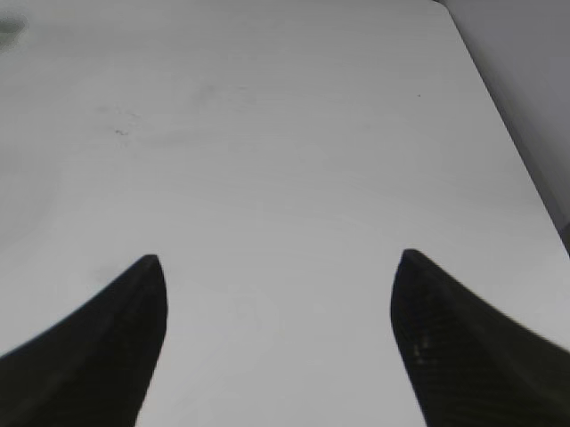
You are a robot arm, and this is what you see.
Pixel <126, 339> sits 0.09 m from the camera.
Between pixel <342, 145> and pixel <170, 237>, the one that lies farther from the camera is pixel <342, 145>.
The estimated depth of pixel <68, 139> from the camera is 0.42 m.
